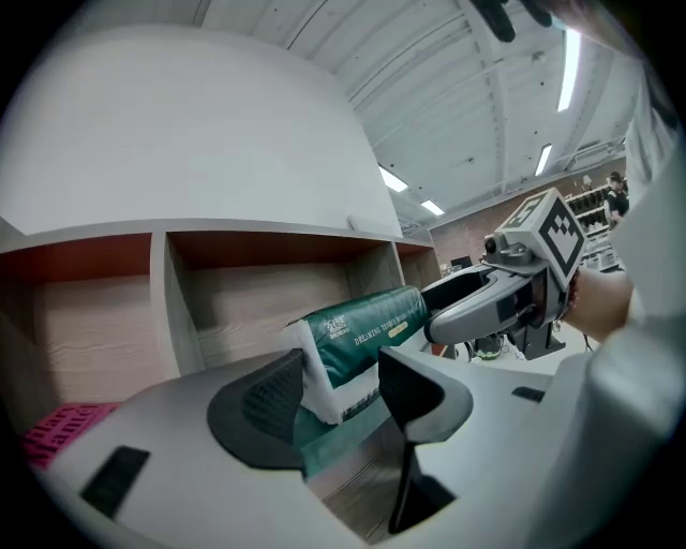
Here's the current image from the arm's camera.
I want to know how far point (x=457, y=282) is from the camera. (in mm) Seen from the camera, point (x=457, y=282) lies at a depth of 184 millimetres.
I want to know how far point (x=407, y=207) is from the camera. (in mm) Seen from the camera, point (x=407, y=207) lies at a depth of 3682 millimetres.
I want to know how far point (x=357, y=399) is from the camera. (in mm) Seen from the camera, point (x=357, y=399) lies at a depth of 90 millimetres.
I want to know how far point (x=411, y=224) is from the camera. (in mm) Seen from the camera, point (x=411, y=224) lies at a depth of 4662 millimetres.
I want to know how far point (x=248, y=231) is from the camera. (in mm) Seen from the camera, point (x=248, y=231) lies at a depth of 132 millimetres.
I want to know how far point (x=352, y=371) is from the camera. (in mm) Seen from the camera, point (x=352, y=371) lies at a depth of 94 millimetres.
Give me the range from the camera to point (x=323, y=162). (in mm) The z-distance from the camera to point (x=323, y=162) is 422 millimetres.
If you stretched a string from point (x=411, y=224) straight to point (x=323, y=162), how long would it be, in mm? The distance from point (x=411, y=224) to point (x=323, y=162) is 4901 millimetres.
